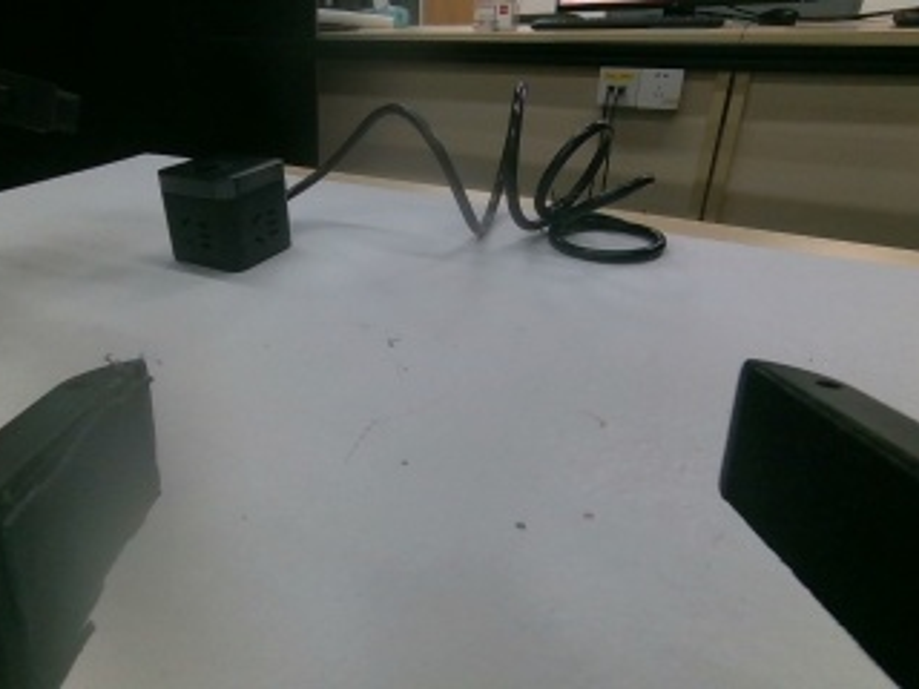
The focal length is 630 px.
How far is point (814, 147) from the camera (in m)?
1.245
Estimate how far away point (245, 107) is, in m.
1.353
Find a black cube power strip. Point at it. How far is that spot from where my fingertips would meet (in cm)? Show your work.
Where the fingertips would meet: at (430, 392), depth ≈ 11.2 cm
Black cube power strip: at (222, 193), depth ≈ 35.3 cm
Ahead = object depth − fingertip depth = 35.3 − 11.2 = 24.1 cm
Right of the fingertips ≈ -9.8 cm
Down from the fingertips ≈ -9.5 cm
Total distance = √(ahead² + right² + down²) = √(24.1² + (-9.8)² + (-9.5)²) = 27.7 cm
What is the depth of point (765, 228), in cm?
134.9
